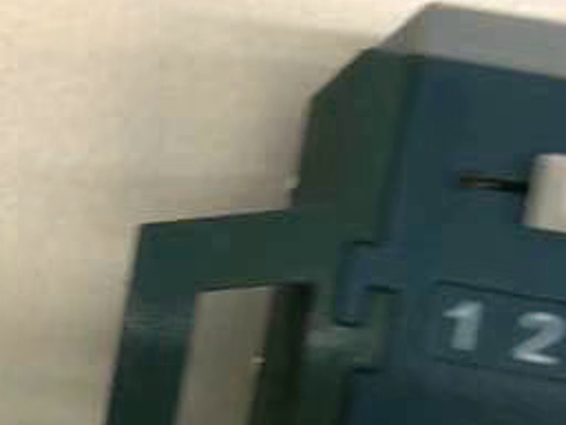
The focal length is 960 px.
[request] Kindly provide the distance between the spot at <111, 80> and the spot at <191, 118>. Report lengths in mm.
[reply] 26 mm
[request] Along the viewing direction, how far away is the spot at <242, 191>? Report lengths in mm.
[reply] 289 mm
[request] Checking: how far is the spot at <363, 25> from my camera right now? Report lengths in mm.
[reply] 294 mm
[request] Guess how far the spot at <124, 202> is from the lens. Report lengths in mm.
[reply] 285 mm
[request] For this image, determine the depth of the spot at <16, 195>. Report lengths in mm.
[reply] 281 mm
